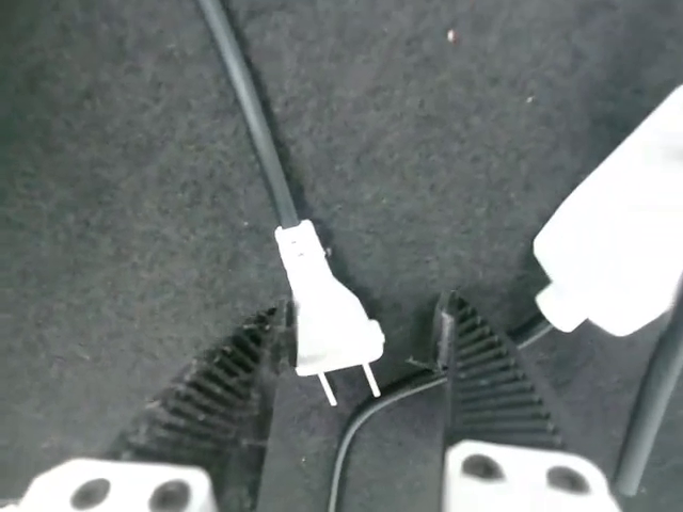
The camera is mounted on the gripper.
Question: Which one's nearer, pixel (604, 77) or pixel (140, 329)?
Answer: Should be pixel (604, 77).

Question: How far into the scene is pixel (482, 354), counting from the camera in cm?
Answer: Looks like 10.3 centimetres.

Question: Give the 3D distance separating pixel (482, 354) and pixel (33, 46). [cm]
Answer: Around 11.7 centimetres, point to point.

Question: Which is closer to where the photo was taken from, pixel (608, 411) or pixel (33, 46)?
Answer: Pixel (33, 46) is closer to the camera.

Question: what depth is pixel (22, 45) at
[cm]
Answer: About 10.5 centimetres.

